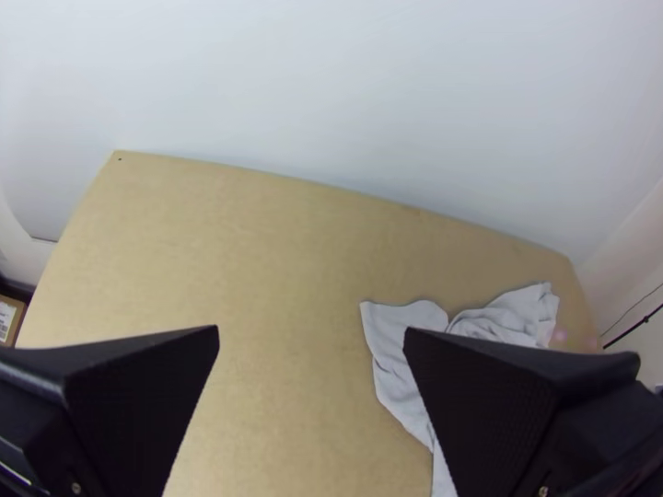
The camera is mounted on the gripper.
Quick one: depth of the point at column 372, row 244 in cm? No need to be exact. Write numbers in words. fifty-four centimetres
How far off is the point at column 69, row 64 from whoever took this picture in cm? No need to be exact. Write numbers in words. thirty-two centimetres
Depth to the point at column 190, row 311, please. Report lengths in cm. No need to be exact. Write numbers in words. thirty-six centimetres
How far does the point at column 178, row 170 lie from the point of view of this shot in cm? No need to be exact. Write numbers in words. fifty centimetres
